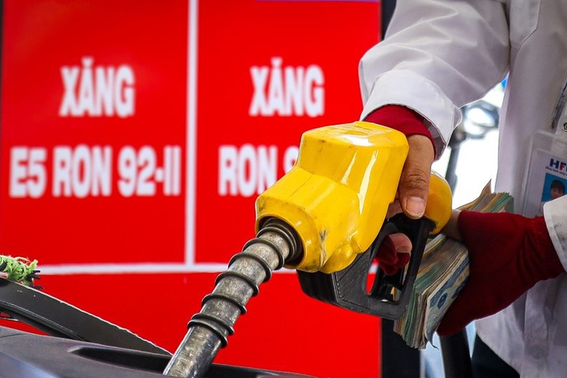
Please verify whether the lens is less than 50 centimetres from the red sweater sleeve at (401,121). no
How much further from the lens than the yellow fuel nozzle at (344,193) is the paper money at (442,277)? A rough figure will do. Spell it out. fifteen centimetres
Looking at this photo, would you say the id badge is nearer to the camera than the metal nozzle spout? no
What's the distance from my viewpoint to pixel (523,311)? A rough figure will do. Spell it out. one hundred thirteen centimetres
